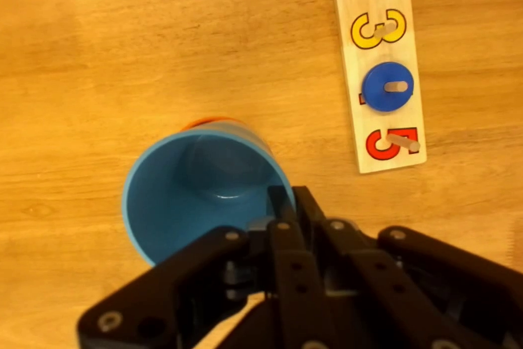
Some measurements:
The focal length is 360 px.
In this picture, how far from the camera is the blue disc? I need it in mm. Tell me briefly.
Roughly 289 mm from the viewpoint.
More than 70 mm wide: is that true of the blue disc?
No
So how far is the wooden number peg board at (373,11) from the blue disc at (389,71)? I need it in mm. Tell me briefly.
49 mm
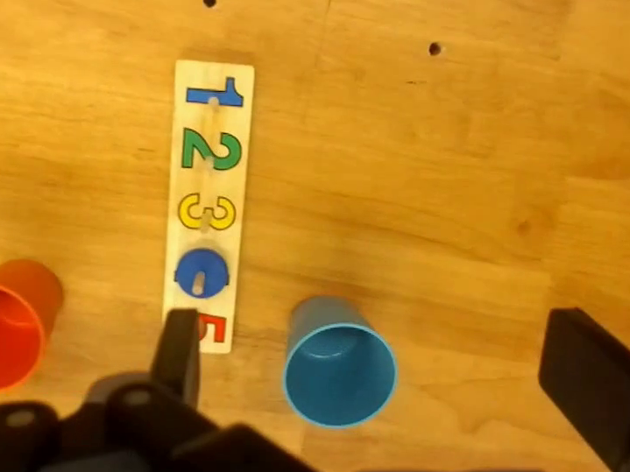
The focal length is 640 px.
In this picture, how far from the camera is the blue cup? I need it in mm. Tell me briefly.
Roughly 497 mm from the viewpoint.
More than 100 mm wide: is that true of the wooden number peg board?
No
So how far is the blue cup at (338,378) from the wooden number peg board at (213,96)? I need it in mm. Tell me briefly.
232 mm
